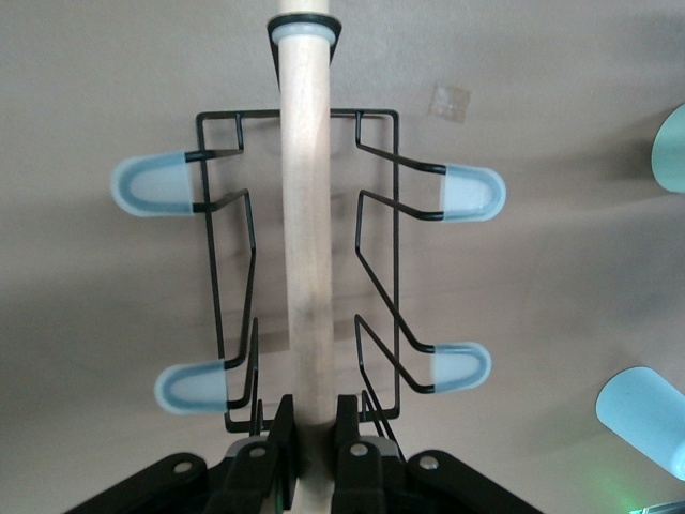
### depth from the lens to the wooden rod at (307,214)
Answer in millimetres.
122

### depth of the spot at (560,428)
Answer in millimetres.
433

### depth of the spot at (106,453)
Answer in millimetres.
341

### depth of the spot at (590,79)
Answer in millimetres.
314

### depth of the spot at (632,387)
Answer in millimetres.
424

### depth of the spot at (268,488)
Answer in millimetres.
101

